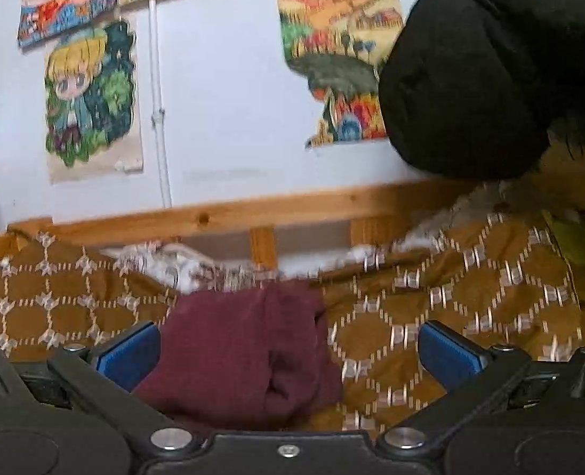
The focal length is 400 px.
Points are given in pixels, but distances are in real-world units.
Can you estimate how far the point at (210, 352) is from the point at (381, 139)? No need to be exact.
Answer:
55 centimetres
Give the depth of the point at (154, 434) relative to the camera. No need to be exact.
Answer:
6 centimetres
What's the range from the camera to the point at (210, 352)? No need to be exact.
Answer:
41 centimetres
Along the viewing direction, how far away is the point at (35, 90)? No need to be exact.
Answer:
77 centimetres
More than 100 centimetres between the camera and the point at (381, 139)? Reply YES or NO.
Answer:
NO
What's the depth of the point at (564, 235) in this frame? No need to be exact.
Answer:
44 centimetres
